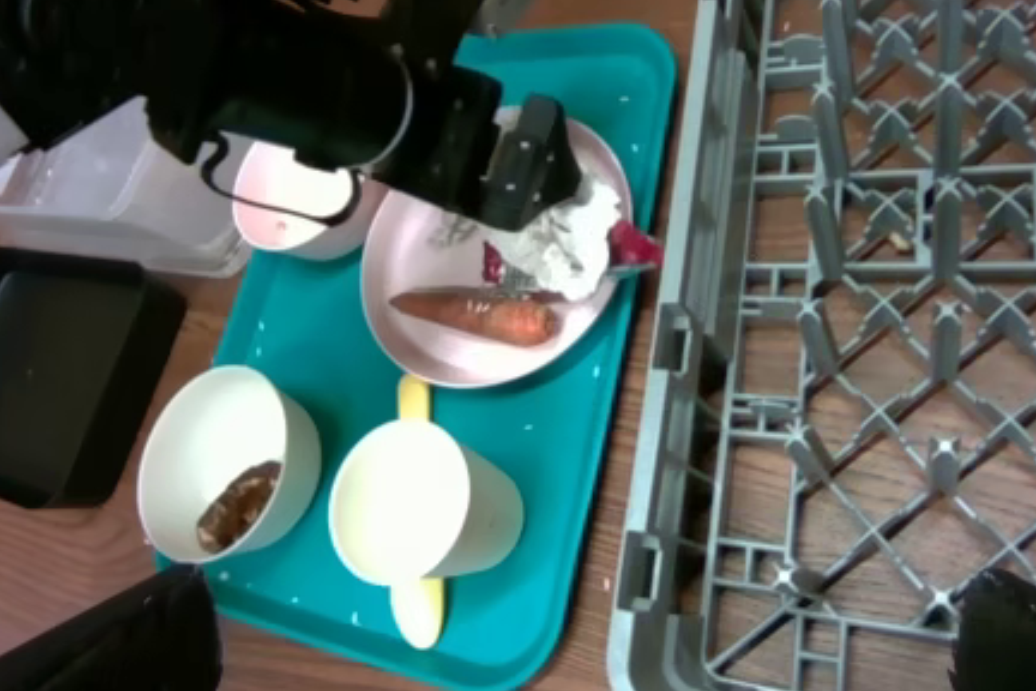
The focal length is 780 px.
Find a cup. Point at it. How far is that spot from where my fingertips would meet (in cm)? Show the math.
Where the fingertips would meet: at (583, 608), depth ≈ 9.5 cm
Cup: at (425, 497), depth ≈ 37.4 cm
Ahead = object depth - fingertip depth = 37.4 - 9.5 = 27.9 cm
Right of the fingertips ≈ -7.6 cm
Down from the fingertips ≈ 4.9 cm
Straight-line distance = √(ahead² + right² + down²) = √(27.9² + (-7.6)² + 4.9²) = 29.3 cm
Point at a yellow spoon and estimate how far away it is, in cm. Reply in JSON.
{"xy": [413, 397], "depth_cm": 48.0}
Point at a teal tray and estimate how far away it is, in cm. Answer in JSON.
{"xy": [535, 421], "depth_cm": 44.6}
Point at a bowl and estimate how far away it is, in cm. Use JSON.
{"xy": [233, 425], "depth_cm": 51.0}
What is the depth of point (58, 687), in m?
0.07
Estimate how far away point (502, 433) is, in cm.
45.3
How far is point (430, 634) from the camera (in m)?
0.42
